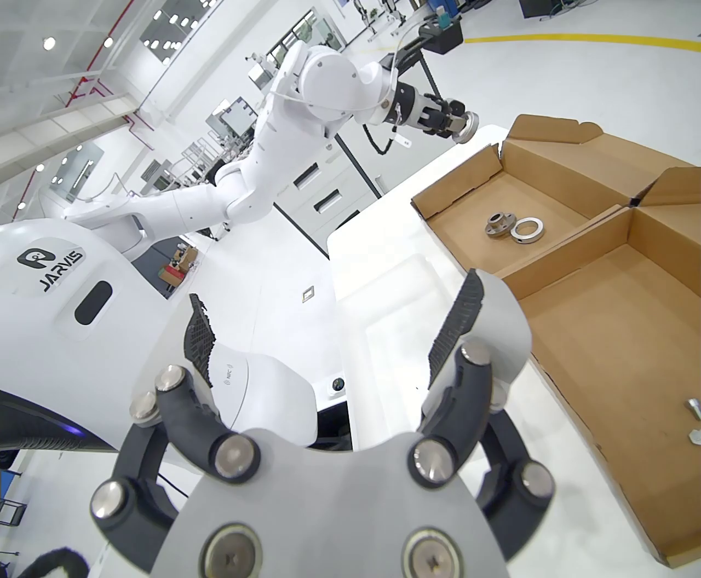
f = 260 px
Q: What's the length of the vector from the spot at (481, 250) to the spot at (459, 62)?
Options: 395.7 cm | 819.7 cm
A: 395.7 cm
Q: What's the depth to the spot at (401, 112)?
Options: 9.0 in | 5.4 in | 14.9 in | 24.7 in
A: 14.9 in
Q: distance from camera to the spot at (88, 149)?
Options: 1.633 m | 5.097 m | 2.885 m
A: 5.097 m
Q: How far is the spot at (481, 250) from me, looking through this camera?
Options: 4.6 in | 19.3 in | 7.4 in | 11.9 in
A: 19.3 in
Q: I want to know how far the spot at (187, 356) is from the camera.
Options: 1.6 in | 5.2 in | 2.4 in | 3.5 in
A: 3.5 in
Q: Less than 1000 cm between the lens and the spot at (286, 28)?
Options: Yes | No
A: Yes
